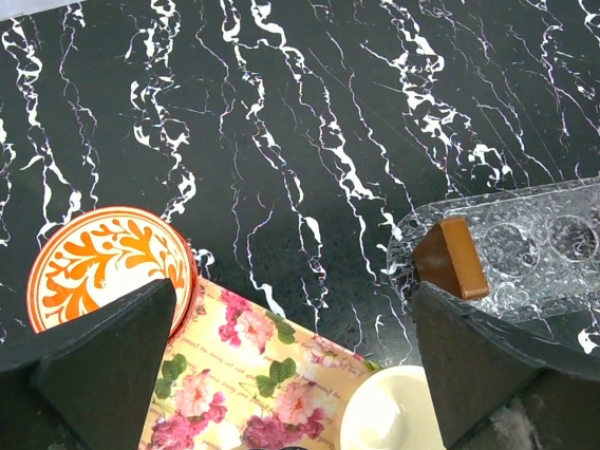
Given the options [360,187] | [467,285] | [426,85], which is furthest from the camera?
[426,85]

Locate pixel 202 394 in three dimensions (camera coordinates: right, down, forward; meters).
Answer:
(-0.078, 0.136, 0.323)

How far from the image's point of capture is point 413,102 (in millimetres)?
423

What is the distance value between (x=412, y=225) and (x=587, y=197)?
0.442 ft

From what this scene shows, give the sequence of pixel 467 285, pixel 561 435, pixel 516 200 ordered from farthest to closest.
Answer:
pixel 516 200 > pixel 467 285 > pixel 561 435

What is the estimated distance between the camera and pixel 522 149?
406 mm

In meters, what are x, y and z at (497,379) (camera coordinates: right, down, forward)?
(0.042, 0.033, 0.087)

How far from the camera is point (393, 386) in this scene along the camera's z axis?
24.7 centimetres

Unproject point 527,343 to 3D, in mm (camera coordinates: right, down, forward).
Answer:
(50, 26, 89)

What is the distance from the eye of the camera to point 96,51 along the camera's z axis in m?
0.44

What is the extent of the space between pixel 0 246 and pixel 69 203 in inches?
2.78

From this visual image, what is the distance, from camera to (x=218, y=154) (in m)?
0.40

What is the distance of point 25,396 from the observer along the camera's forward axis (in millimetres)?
66

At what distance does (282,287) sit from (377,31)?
11.82 inches

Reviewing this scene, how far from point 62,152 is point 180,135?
0.12m

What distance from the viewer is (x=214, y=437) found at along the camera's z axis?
313 millimetres

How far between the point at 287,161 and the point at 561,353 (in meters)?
0.34

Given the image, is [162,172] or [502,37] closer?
[162,172]

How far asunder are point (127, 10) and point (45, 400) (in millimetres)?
499

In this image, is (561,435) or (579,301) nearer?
(561,435)

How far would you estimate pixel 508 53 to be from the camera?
0.45 meters

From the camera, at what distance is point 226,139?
408 millimetres

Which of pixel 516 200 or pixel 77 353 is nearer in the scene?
pixel 77 353
